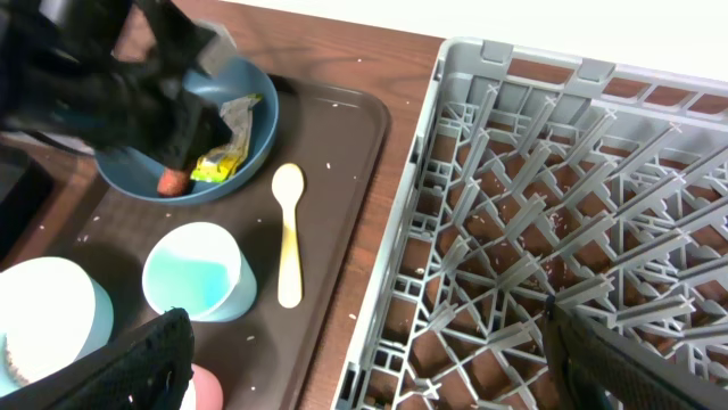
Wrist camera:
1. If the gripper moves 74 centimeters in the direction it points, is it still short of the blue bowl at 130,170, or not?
No.
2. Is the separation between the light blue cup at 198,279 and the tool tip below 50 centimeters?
Yes.
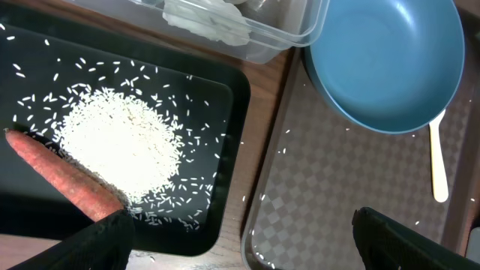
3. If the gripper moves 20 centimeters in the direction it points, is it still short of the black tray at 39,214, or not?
No.
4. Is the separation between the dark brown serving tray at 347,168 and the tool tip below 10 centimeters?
No.
